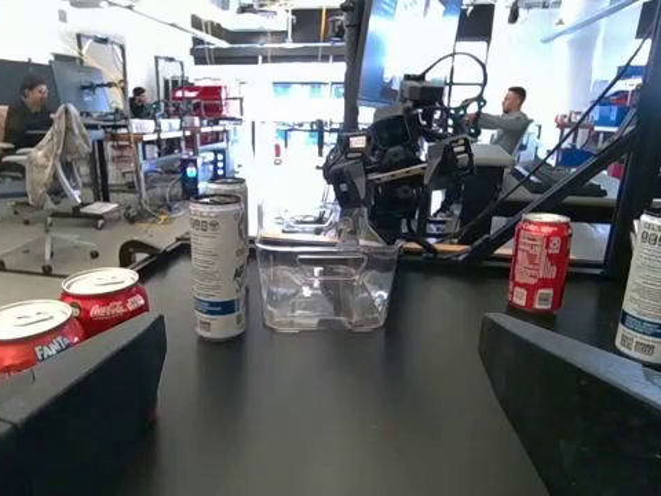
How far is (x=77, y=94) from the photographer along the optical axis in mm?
3412

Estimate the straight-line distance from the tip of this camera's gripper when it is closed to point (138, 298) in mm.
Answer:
263

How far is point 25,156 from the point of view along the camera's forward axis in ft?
8.190

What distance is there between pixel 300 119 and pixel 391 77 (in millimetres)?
3222

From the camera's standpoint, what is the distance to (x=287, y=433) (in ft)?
1.184

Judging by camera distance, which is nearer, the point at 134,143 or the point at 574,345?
the point at 574,345

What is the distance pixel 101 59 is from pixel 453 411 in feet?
14.999

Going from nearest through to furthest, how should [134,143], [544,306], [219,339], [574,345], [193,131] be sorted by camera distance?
[574,345], [219,339], [544,306], [134,143], [193,131]

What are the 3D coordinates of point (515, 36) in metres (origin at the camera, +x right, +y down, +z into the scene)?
(1.678, -1.928, 4.218)

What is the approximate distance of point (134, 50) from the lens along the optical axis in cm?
420.1

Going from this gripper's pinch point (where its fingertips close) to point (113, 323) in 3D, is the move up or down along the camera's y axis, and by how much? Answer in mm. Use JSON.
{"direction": "down", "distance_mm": 34}

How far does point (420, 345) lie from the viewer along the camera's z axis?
0.510 m

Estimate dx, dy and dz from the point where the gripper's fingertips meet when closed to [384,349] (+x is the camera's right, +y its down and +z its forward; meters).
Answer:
(0.058, 0.091, 0.386)

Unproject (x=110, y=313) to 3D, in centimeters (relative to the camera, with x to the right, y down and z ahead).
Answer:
(-15.7, 4.7, 30.5)

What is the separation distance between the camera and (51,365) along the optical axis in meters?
0.068

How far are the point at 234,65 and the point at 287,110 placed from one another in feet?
2.270

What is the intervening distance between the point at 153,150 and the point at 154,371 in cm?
429.7

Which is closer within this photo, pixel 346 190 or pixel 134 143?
pixel 346 190

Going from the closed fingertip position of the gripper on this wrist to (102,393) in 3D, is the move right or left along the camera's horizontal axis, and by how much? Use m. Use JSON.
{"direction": "left", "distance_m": 0.038}

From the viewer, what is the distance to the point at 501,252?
2.602 feet

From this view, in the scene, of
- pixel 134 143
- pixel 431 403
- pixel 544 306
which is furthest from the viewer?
pixel 134 143

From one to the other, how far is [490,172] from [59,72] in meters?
3.479

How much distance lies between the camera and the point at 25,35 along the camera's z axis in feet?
12.133

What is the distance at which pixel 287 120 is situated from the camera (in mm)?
4301

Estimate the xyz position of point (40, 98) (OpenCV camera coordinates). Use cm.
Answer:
(-215.0, -110.9, 312.5)

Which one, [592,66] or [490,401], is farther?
[592,66]

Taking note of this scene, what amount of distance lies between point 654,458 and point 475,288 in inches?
24.80
